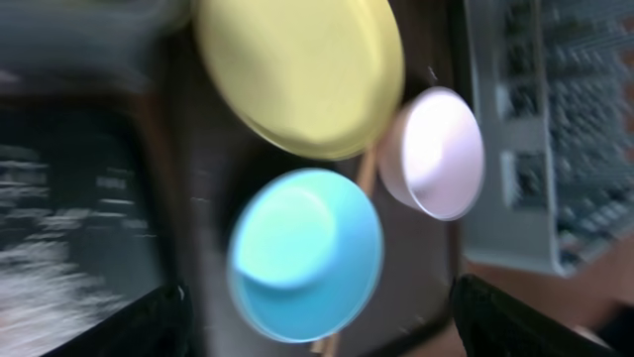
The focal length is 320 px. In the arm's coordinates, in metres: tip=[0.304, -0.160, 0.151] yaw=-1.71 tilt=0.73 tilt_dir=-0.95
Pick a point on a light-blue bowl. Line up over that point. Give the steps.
Light-blue bowl: pixel (307, 236)
Spot straight below the gripper: (194, 229)
Gap right in the image ≈ 0.091 m
Gap up in the image ≈ -0.011 m
Image right, in the arm's axes = (cos(yaw), sin(yaw)) = (cos(-1.71), sin(-1.71)) = (-0.139, -0.990)
Image up, in the arm's axes = (-sin(yaw), cos(yaw)) = (0.990, -0.139)
Move = gap right × image right + gap up × image up = 0.091 × (-0.139, -0.990) + (-0.011) × (0.990, -0.139) = (-0.024, -0.089) m
Target = tip + move = (0.304, -0.160) + (-0.024, -0.089) = (0.280, -0.249) m
Length of the move = √((-0.024)² + (-0.089)²) = 0.092 m
Already lined up (within 0.02 m)? 0.092 ≥ 0.02, so no
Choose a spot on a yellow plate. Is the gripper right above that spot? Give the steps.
Yellow plate: pixel (302, 56)
Spot straight below the gripper: (194, 229)
Gap right in the image ≈ 0.083 m
Gap up in the image ≈ 0.142 m
Image right, in the arm's axes = (cos(yaw), sin(yaw)) = (cos(-1.71), sin(-1.71)) = (-0.139, -0.990)
Image up, in the arm's axes = (-sin(yaw), cos(yaw)) = (0.990, -0.139)
Move = gap right × image right + gap up × image up = 0.083 × (-0.139, -0.990) + 0.142 × (0.990, -0.139) = (0.129, -0.102) m
Target = tip + move = (0.304, -0.160) + (0.129, -0.102) = (0.433, -0.262) m
Length of the move = √(0.129² + (-0.102)²) = 0.164 m
Lined up (within 0.02 m)? 0.164 ≥ 0.02, so no
